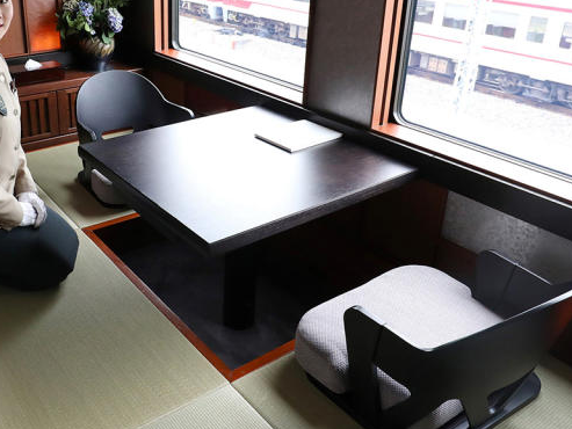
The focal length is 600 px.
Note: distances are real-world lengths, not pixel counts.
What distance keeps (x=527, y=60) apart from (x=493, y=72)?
0.16 meters

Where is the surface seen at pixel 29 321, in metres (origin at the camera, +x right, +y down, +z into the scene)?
(-1.02, 0.42, 2.34)

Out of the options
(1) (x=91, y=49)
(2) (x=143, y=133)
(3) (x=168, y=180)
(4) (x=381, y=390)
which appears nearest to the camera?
(4) (x=381, y=390)

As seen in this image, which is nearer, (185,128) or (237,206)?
(237,206)

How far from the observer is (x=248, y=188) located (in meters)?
2.36

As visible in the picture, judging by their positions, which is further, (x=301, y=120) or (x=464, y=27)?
(x=301, y=120)

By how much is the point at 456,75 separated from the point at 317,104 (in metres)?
0.74

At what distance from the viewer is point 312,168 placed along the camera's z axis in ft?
8.54

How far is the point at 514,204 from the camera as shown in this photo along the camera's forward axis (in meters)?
2.47

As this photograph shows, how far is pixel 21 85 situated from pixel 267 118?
1822 mm

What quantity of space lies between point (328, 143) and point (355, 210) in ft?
1.38

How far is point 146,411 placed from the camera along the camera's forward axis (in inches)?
79.0

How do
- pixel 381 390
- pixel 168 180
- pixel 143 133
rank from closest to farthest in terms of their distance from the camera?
pixel 381 390, pixel 168 180, pixel 143 133

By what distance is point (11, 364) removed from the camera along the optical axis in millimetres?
2132

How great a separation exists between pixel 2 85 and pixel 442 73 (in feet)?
6.25

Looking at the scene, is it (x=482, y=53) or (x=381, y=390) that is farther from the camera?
(x=482, y=53)

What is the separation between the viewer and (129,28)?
4623 millimetres

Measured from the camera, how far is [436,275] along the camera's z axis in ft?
8.02

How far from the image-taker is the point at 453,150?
2.73 metres

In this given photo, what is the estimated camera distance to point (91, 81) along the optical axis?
10.9ft

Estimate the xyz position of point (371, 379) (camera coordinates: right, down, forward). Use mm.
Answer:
(252, 494, 1911)

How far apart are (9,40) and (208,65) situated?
1.48 m

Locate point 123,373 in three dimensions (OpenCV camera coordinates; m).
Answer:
(-0.58, 0.56, 2.14)
